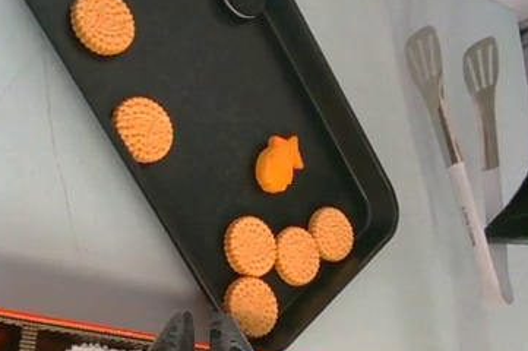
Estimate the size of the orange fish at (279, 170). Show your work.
Physical span ≈ 4.7 cm
Edges: (279, 136), (279, 192)
Span in the image = 192 - 136 = 56 px
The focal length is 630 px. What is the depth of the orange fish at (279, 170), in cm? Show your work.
Depth = focal length · physical span / span in the image = 630 · 4.7 / 56 = 52.9 cm
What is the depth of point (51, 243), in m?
0.412
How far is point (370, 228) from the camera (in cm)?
58.7
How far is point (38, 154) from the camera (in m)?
0.417
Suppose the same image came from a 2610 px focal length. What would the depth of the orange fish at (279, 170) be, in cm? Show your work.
Depth = focal length · physical span / span in the image = 2610 · 4.7 / 56 = 219.1 cm
